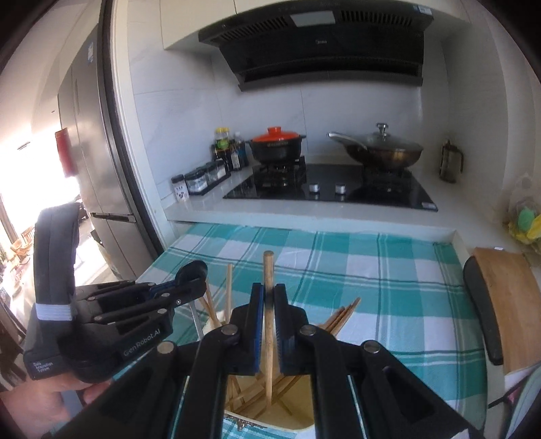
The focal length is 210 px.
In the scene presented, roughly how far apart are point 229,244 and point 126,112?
0.616 meters

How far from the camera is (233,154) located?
104.7 centimetres

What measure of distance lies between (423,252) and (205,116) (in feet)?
3.666

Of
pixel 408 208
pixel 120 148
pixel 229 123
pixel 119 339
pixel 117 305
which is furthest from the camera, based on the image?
pixel 229 123

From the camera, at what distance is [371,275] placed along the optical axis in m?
0.417

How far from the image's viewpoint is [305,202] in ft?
2.091

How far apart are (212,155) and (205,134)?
0.128 meters

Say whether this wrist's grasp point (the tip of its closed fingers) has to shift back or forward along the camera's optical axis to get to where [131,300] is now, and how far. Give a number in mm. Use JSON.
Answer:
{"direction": "forward", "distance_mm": 34}

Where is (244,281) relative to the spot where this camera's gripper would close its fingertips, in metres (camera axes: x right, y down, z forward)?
(-0.054, 0.073, 0.337)

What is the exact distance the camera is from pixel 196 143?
916 millimetres

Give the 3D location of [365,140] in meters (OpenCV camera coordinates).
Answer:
(0.329, -0.314, 0.592)

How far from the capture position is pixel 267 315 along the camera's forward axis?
4.95 inches

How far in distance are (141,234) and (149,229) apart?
4.14 inches

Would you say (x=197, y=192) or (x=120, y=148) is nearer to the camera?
(x=120, y=148)

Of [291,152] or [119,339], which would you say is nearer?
[119,339]

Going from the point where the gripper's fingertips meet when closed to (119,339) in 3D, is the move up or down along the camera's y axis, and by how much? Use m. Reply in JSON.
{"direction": "down", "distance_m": 0.027}

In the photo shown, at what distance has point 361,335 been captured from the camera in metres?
0.304

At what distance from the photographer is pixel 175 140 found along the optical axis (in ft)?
2.588

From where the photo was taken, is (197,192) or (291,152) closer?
(291,152)

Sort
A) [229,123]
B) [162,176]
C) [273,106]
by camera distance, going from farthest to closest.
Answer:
[229,123]
[273,106]
[162,176]

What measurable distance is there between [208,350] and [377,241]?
1.767ft

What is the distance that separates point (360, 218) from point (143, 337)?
53.9 cm

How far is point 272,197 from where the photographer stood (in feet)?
2.287

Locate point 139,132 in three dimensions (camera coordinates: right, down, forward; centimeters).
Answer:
(-47.7, -37.6, 60.1)

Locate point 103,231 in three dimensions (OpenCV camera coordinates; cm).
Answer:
(-117.1, -1.3, 114.9)

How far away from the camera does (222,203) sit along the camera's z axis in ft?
2.393

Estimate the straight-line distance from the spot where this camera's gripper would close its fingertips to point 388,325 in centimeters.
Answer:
30.9
